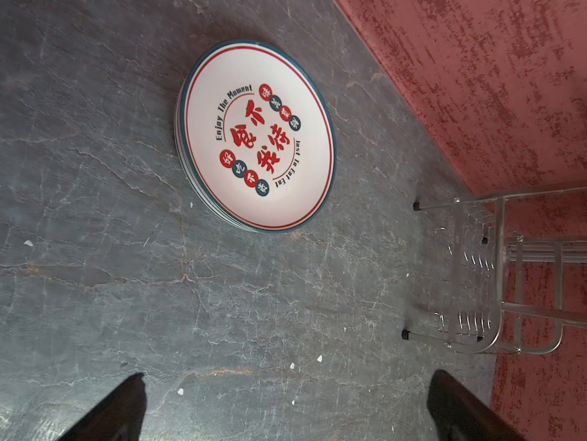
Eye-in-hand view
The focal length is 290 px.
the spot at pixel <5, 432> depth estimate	0.215 m
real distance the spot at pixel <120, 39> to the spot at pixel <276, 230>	0.235 m
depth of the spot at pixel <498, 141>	0.604 m
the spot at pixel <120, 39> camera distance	0.280 m
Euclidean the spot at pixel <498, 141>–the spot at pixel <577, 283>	0.482 m
